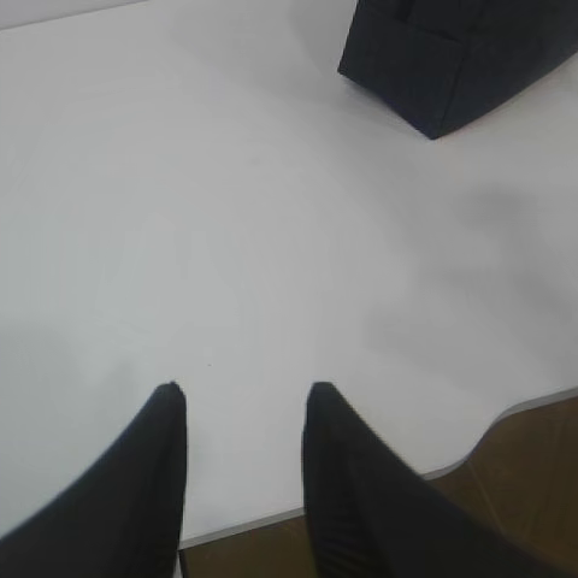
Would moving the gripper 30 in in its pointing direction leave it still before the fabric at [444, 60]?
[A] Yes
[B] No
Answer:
B
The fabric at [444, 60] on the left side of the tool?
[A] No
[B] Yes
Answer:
A
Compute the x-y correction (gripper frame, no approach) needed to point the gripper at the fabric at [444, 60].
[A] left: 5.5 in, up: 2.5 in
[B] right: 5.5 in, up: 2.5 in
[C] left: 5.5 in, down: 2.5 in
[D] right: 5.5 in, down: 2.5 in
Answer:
B
